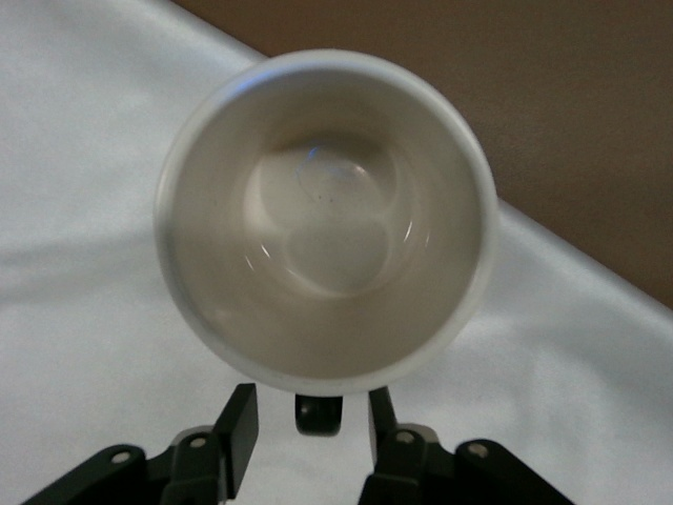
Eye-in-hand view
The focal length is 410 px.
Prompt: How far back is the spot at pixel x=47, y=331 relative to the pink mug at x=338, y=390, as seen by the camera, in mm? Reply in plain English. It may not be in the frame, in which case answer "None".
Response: None

Prompt: From where this photo was taken, how far away is the spot at pixel x=237, y=84, in mm? Reply in plain English.
Response: 132 millimetres or so.

Prompt: How far into the scene is the spot at pixel x=86, y=216, counting from the camera, in mm? Reply in plain English.
Response: It's roughly 217 millimetres from the lens.

